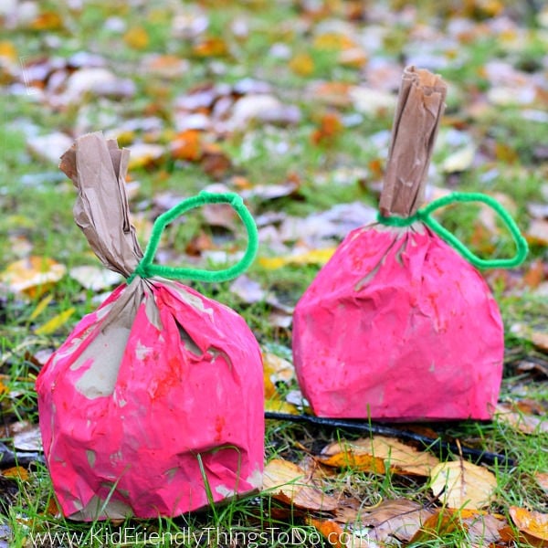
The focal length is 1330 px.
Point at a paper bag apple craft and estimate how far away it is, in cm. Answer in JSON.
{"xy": [149, 372], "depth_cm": 71.2}
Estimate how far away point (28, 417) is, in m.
0.835
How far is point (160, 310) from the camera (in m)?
0.728
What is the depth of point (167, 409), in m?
0.708
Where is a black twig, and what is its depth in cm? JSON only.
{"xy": [396, 433], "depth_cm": 82.5}
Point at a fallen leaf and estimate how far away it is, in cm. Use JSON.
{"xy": [379, 455], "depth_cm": 80.6}
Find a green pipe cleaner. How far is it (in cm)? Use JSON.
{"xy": [454, 240], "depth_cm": 85.7}
